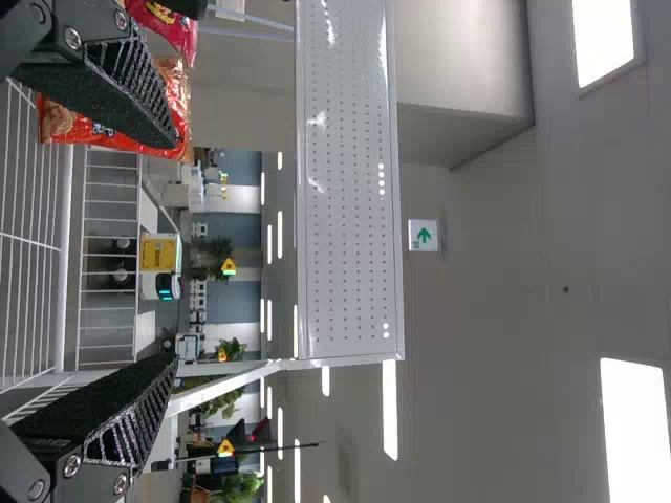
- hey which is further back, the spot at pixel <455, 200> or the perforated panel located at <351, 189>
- the spot at pixel <455, 200>
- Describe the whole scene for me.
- The view is turned on its side, with two dark gripper fingers at the left edge and shiny red snack-style packets near the upper one. A white wire rack and a perforated metal panel fill the middle, and behind them is a room with green plants, yellow signs and a white and yellow machine. Strip lights, bright square light panels and a sign with a green arrow show on the grey ceiling side.
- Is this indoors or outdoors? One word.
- Indoors
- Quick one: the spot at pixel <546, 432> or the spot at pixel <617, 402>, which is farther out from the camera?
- the spot at pixel <546, 432>
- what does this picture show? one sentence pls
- A sideways gripper-camera view of a white wire rack with red packets and a perforated metal panel, with a large indoor room with plants and ceiling lights behind it.
